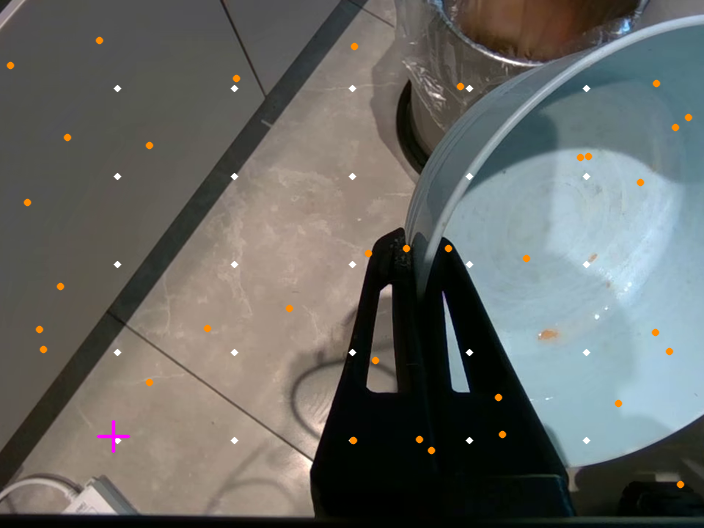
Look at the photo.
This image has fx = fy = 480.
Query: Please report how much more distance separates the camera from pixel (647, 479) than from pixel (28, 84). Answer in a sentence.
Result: Along the optical axis, pixel (647, 479) lies beyond pixel (28, 84) by 273 mm.
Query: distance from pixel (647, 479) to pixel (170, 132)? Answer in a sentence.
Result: A string stretched from pixel (647, 479) to pixel (170, 132) would measure 715 mm.
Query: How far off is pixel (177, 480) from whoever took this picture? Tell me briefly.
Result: Measured from the camera, pixel (177, 480) is 624 mm away.
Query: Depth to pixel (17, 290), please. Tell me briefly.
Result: Pixel (17, 290) is at a depth of 425 mm.
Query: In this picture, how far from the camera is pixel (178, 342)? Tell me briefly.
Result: Pixel (178, 342) is at a depth of 662 mm.
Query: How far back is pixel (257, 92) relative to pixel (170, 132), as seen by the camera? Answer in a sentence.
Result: Subtracting the depth of pixel (170, 132) from that of pixel (257, 92) gives 99 mm.
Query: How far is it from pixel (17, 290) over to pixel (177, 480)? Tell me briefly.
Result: The straight-line distance between pixel (17, 290) and pixel (177, 480) is 333 mm.
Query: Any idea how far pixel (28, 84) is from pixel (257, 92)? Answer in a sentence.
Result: Measured in 3D, the distance from pixel (28, 84) to pixel (257, 92) is 291 mm.
